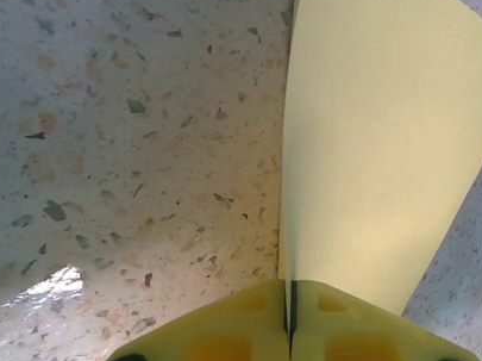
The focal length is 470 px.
In the direction the fingers point, how far is the partly yellow paper located at 406,85 ahead of the jaws?
(A) 130 mm
(B) 40 mm
(C) 72 mm
Answer:
(C)
Up or down relative to the camera picture to get the arm pointing at the partly yellow paper located at 406,85?
(A) down
(B) up
Answer:
(B)
Determine the left-right offset of the partly yellow paper located at 406,85 from the fingertips.
(A) 36 mm to the right
(B) 36 mm to the left
Answer:
(A)
